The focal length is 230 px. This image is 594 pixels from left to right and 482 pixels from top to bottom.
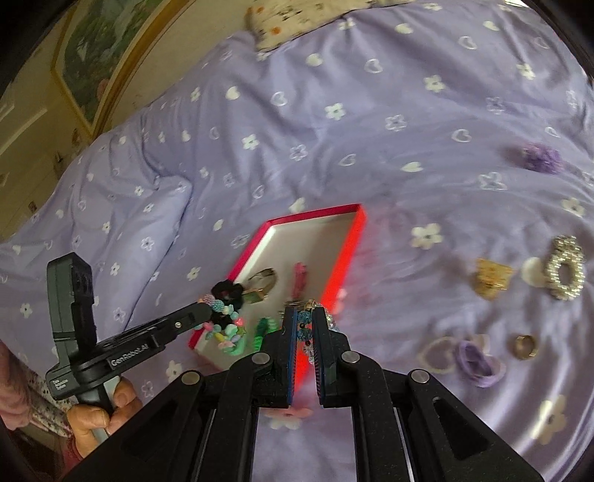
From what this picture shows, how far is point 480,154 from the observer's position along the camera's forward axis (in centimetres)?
27.1

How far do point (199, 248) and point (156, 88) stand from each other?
86.6cm

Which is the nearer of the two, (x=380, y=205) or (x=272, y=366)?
(x=272, y=366)

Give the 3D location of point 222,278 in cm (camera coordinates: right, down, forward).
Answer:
(-15.4, 4.8, 42.9)

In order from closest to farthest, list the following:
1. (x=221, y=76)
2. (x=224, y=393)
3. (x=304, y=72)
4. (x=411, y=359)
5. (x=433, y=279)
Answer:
(x=224, y=393), (x=411, y=359), (x=433, y=279), (x=304, y=72), (x=221, y=76)

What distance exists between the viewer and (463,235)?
0.726 feet

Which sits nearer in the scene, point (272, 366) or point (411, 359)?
point (272, 366)

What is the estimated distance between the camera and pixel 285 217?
43.1 centimetres

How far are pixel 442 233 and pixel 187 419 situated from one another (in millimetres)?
292

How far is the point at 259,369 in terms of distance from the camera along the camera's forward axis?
7.1 cm

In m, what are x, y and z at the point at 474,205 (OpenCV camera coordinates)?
(0.226, -0.064, 0.231)

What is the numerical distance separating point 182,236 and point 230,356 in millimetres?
537

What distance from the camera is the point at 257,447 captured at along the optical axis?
14.8 centimetres

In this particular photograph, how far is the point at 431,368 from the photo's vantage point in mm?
156

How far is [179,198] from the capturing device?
716mm

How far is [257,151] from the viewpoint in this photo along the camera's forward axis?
1.828 feet

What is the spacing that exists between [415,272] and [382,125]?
14.06 inches
